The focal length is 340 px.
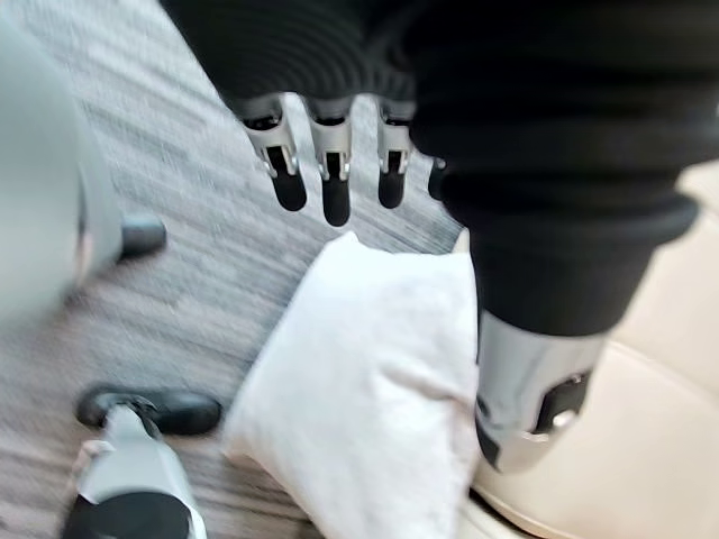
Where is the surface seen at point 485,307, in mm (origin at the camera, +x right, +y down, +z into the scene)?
(25, 6, 75)

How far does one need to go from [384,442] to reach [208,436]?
0.357 m

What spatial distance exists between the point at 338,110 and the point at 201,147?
0.526 m

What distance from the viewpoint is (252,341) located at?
58.1 cm

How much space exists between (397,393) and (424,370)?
0.121 feet

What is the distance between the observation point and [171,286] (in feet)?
1.762

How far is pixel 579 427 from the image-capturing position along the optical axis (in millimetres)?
339

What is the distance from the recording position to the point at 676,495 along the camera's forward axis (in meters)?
0.382

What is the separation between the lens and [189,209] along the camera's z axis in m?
0.553

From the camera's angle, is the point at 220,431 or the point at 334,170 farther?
the point at 220,431

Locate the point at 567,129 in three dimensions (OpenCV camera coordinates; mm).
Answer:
(28, -21, 49)

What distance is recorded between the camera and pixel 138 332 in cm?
51.7

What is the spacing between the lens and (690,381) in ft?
1.259

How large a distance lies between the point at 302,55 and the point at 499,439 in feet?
0.324

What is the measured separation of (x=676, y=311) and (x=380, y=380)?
0.331 meters

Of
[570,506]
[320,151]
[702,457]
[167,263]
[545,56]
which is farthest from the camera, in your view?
[167,263]

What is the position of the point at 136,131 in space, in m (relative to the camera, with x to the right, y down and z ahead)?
(-0.358, -0.224, 0.527)

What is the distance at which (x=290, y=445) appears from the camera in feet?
1.281

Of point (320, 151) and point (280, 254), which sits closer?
point (320, 151)

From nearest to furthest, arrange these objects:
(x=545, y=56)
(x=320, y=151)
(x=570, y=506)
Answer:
1. (x=545, y=56)
2. (x=320, y=151)
3. (x=570, y=506)

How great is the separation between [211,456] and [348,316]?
0.353 metres

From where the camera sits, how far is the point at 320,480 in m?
0.348

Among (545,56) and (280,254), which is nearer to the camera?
(545,56)
